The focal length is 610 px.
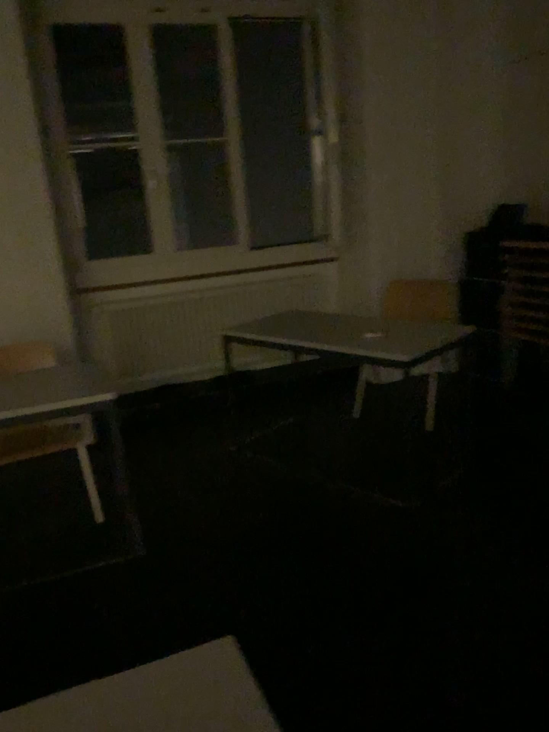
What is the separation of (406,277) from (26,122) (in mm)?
2696

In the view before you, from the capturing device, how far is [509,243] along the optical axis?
3.64m

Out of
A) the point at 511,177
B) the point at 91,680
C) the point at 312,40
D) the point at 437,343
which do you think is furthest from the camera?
the point at 511,177

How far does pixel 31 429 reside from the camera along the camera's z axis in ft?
8.48

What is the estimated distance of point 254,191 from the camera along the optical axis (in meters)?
4.45

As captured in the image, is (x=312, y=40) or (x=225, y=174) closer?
(x=312, y=40)

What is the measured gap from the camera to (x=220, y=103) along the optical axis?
421 centimetres

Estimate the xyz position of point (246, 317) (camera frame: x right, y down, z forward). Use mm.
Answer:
(-199, -296, 4461)

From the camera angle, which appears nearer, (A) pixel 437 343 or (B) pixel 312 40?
(A) pixel 437 343

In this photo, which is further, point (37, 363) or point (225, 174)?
point (225, 174)

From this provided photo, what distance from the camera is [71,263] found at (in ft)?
13.3

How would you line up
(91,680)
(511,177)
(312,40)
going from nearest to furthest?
(91,680), (312,40), (511,177)

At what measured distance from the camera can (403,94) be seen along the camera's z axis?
4.18 meters

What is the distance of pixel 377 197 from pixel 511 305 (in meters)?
1.22

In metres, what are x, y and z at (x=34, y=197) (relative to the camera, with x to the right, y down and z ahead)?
(-1.36, -0.92, 3.49)

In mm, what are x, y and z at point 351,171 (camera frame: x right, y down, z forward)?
(550, -1307, 4293)

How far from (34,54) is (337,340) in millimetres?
2572

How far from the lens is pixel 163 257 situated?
4.33m

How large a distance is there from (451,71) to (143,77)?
6.95 feet

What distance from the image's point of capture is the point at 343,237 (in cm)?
450

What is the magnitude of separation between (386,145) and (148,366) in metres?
2.25

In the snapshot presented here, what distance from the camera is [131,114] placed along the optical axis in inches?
159

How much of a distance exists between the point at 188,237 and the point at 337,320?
4.95 feet
